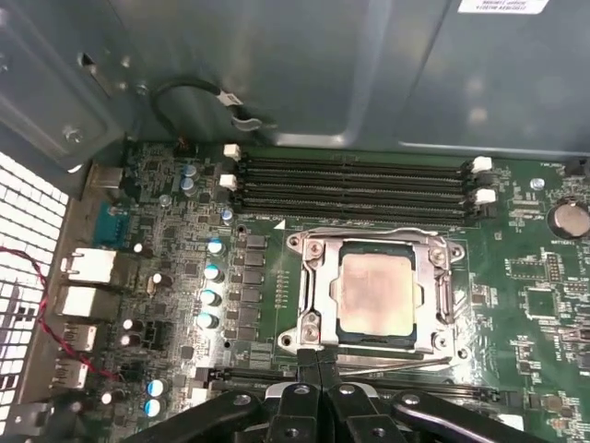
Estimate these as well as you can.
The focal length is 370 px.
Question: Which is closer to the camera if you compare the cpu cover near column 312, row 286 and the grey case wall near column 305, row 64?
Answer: grey case wall

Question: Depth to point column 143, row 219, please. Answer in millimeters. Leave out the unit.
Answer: 223

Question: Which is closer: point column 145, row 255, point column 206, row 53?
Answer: point column 206, row 53

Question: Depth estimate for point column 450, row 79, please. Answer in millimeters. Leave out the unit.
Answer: 171

